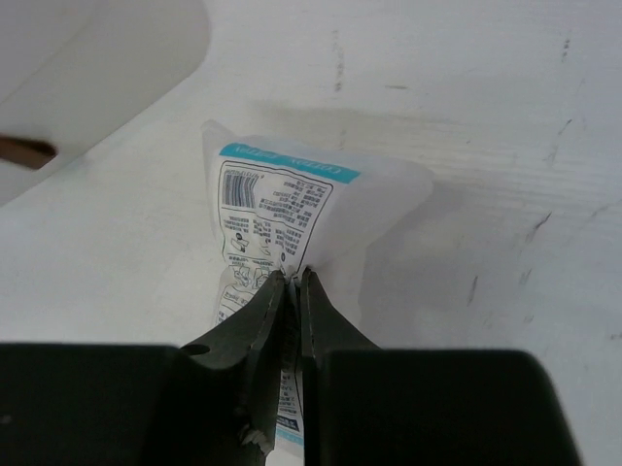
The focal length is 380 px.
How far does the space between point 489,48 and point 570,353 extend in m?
0.148

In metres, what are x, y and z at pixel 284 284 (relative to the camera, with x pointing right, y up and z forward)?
(-0.009, -0.015, 0.127)

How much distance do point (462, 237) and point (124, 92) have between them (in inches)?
8.39

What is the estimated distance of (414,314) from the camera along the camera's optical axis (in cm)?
19.9

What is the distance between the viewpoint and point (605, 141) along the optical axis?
6.41 inches

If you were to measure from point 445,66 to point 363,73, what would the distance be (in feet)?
0.133

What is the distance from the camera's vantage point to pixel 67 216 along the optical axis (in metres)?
0.293

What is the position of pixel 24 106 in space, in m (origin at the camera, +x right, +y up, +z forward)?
(-0.153, 0.071, 0.200)

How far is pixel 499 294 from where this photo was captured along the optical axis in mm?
184

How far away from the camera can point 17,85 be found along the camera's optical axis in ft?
0.601

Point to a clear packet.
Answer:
(282,199)

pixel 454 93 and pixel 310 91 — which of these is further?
pixel 310 91

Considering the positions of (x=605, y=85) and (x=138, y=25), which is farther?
(x=138, y=25)

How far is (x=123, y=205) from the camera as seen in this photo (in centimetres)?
27.0

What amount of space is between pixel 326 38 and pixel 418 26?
0.048 m

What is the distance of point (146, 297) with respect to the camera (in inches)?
10.65

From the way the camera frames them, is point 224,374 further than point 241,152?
No

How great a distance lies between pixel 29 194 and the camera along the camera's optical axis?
307 millimetres
